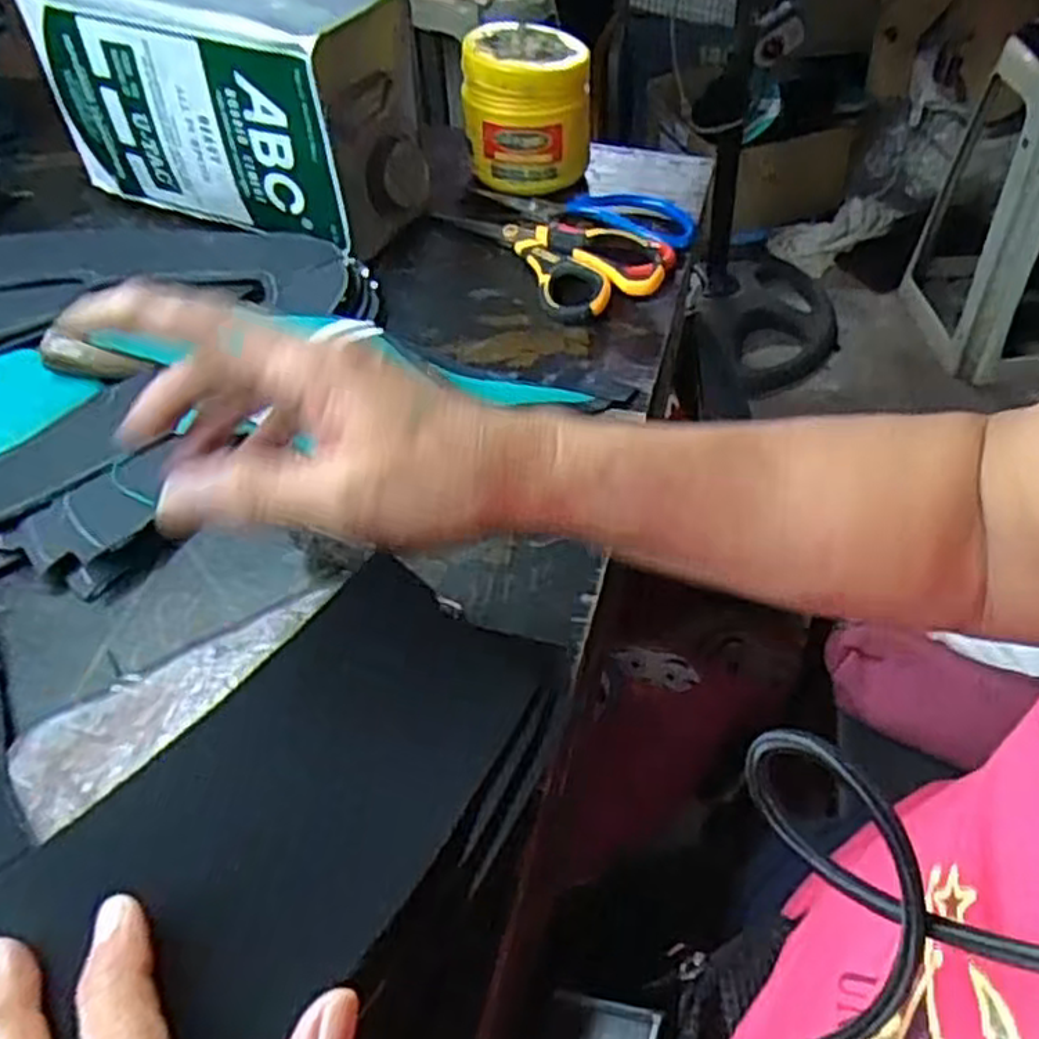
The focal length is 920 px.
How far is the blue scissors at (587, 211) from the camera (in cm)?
69.3
